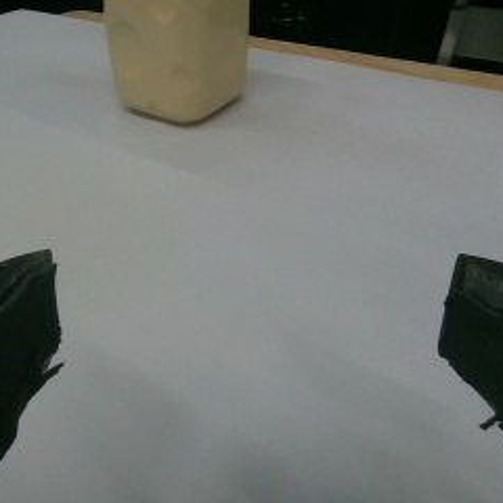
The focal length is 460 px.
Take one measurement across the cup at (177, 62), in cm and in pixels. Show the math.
Physical size ~ 9.7 cm
Edge pixels: (112, 62), (246, 62)
Size in pixels = 246 - 112 = 134 px
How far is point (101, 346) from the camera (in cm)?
18.5
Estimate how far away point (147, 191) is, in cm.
26.9
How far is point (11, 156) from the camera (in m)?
0.31
